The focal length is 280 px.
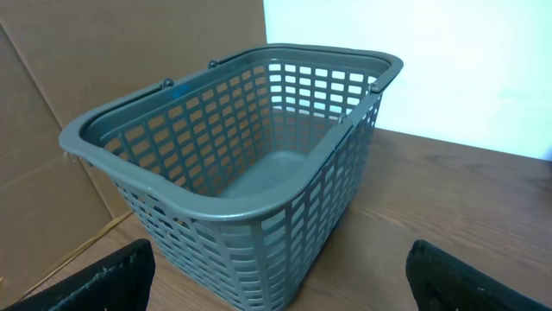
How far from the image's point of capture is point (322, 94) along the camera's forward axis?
0.586m

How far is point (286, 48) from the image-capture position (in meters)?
0.558

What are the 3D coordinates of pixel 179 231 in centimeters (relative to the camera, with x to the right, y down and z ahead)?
(-10.4, 8.0, 29.4)

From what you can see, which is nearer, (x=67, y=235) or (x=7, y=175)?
(x=7, y=175)

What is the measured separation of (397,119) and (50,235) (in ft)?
2.664

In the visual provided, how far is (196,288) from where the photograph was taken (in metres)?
0.444

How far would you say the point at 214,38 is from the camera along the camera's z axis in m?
0.652

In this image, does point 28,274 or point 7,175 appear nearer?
point 7,175

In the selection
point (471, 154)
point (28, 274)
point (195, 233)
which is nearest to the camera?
point (195, 233)

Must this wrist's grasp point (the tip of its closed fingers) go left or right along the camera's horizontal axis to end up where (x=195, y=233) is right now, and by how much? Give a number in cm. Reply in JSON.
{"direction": "left", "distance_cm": 7.8}

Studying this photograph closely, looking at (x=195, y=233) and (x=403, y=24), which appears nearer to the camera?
(x=195, y=233)

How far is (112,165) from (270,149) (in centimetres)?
46.8

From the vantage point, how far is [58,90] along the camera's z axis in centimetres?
41.7

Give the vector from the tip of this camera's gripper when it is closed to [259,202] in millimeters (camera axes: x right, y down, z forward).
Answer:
(-12, -1, 101)

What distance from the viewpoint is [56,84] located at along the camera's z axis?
41.3 centimetres

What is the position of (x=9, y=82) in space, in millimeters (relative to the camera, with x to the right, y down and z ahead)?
(-359, -98, 371)

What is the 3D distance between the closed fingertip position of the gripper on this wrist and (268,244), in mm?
173

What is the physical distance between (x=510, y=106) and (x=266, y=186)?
0.576 m

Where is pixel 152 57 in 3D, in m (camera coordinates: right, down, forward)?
(-0.241, -0.187, 0.532)

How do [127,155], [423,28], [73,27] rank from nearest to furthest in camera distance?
[127,155] < [73,27] < [423,28]

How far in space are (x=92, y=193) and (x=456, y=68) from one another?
80.8 cm

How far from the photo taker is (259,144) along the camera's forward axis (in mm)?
662

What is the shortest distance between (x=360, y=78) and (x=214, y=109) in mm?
283

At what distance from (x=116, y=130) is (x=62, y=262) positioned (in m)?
0.316

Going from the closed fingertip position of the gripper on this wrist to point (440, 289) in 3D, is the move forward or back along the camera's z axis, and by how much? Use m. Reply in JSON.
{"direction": "back", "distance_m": 0.019}

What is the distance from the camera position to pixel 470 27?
590 millimetres

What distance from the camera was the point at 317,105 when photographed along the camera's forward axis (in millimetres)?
591
